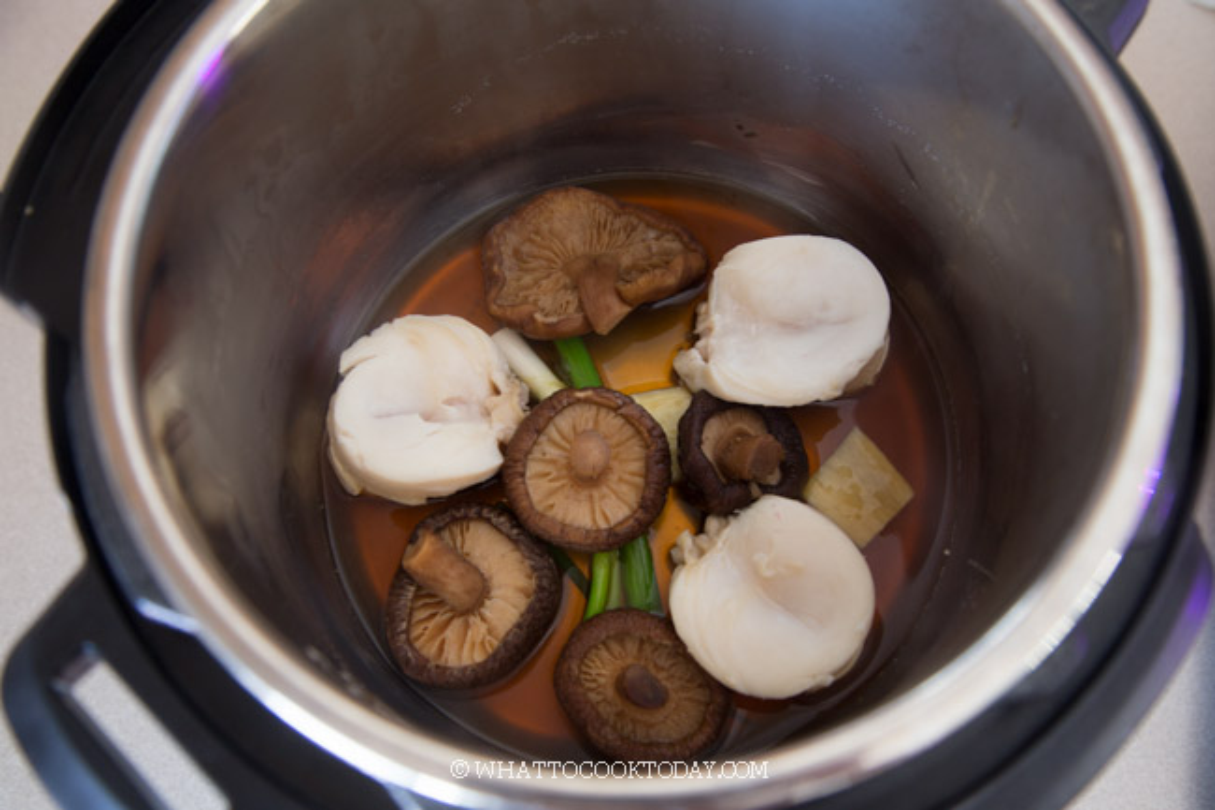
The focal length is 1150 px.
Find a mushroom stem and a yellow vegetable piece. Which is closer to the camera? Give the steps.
Mushroom stem: pixel (443, 571), depth ≈ 34.3 cm
Yellow vegetable piece: pixel (858, 489), depth ≈ 39.0 cm
Comparison: 34.3 < 39.0
Closer: mushroom stem
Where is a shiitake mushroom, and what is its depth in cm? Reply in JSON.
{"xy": [584, 262], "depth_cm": 39.9}
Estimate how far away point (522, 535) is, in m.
0.37
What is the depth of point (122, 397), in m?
0.28
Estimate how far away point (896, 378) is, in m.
0.41
